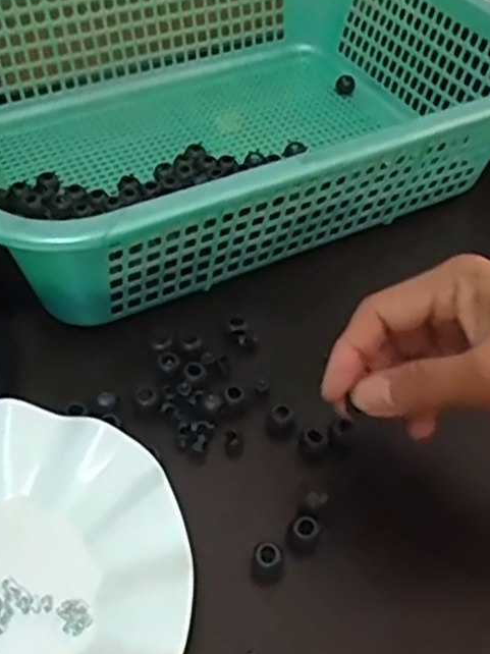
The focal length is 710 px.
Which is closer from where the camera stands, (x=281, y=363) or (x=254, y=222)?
(x=254, y=222)

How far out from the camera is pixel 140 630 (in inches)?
11.53

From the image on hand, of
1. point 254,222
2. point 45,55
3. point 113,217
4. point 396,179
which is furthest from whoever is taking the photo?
point 45,55

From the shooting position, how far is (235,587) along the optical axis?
322 millimetres

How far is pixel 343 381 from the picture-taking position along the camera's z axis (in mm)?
313

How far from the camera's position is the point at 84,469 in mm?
341

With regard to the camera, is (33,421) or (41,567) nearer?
(41,567)

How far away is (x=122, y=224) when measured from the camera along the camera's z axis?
0.333m

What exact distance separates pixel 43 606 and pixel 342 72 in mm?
481

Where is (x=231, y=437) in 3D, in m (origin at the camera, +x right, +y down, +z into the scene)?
(-0.007, 0.059, 0.369)

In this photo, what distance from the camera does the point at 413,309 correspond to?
0.308 m

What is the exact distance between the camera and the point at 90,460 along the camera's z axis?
34.2 cm

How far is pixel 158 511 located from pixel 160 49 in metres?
0.406

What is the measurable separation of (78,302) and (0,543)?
0.136 m

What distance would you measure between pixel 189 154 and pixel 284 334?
15.1 cm

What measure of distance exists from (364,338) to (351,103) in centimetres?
33.5

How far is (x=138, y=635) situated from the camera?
0.292 meters

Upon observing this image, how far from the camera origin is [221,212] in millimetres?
375

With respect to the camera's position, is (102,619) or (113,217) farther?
(113,217)

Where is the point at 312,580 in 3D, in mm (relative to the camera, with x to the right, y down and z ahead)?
(32, 120, 327)

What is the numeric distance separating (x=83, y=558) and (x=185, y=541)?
4.9 cm

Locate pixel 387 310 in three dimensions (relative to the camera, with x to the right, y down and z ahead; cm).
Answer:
(6.3, -0.7, 31.2)

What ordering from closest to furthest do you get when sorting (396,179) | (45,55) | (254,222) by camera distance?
(254,222) → (396,179) → (45,55)
